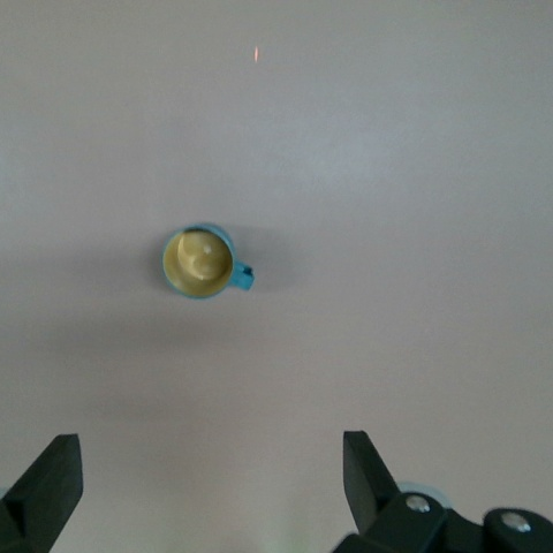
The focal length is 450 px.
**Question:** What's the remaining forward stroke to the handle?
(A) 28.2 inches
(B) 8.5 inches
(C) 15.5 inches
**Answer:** C

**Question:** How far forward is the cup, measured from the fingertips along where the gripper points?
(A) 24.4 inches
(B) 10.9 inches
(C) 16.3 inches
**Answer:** C

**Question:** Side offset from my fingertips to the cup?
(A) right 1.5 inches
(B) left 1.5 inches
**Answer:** B

